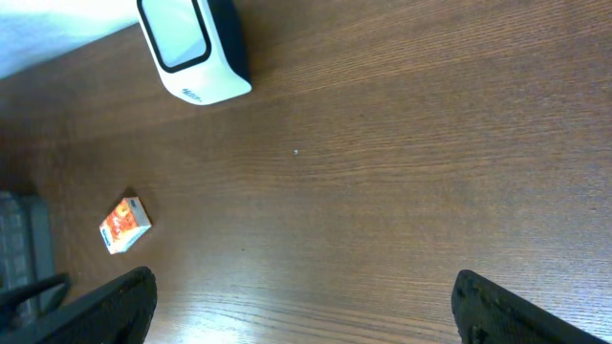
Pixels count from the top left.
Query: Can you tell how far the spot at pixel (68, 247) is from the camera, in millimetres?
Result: 536 mm
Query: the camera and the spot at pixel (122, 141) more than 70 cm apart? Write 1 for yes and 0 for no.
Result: 0
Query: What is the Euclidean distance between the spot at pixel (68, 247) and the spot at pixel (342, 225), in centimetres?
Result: 50.2 cm
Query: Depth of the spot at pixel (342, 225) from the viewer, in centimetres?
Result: 33.0 cm
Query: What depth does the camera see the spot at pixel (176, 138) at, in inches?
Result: 16.7 in
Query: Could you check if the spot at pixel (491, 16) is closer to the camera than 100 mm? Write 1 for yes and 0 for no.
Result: 0
